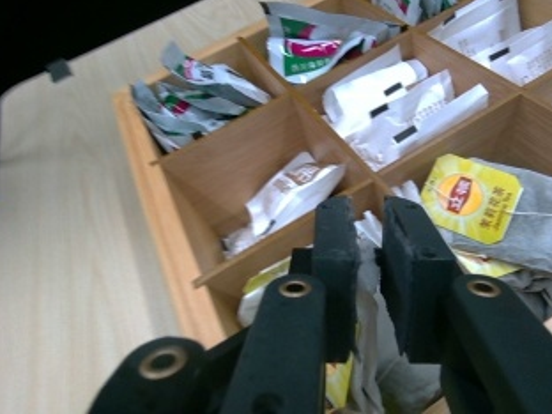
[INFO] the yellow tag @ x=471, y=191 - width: 3.1 centimetres
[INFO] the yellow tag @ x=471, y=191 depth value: 14.0 centimetres
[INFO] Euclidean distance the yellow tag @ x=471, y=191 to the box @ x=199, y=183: 12.3 centimetres
